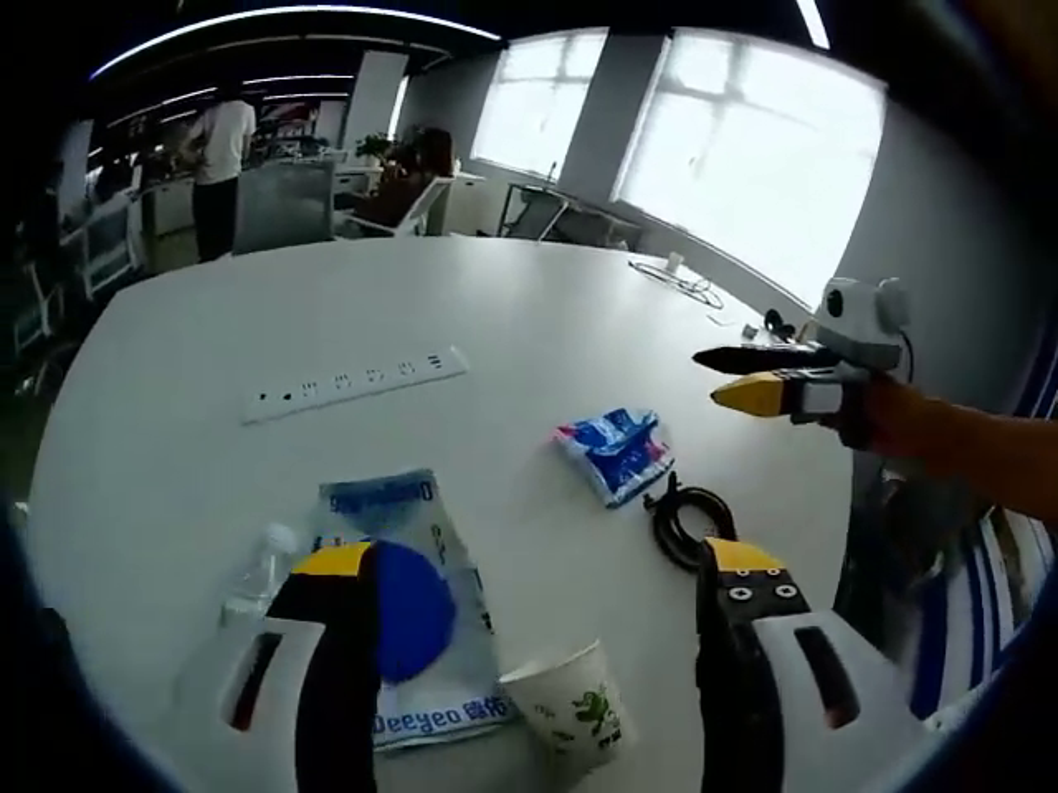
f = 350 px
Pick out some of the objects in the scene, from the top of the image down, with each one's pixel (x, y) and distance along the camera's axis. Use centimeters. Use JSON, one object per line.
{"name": "green potted plant", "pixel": [376, 146], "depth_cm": 246.6}
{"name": "office chair", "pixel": [280, 204], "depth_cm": 97.4}
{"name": "office chair", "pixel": [543, 208], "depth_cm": 130.4}
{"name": "office chair", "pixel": [419, 210], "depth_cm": 165.1}
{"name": "white power strip", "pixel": [352, 382], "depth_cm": 37.3}
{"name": "blue plastic packaging bag", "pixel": [622, 451], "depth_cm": 37.7}
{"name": "black coiled cable", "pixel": [673, 541], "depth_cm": 31.0}
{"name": "blue round object", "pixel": [417, 607], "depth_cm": 20.4}
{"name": "blue plastic packaging bag", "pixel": [438, 666], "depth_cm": 17.7}

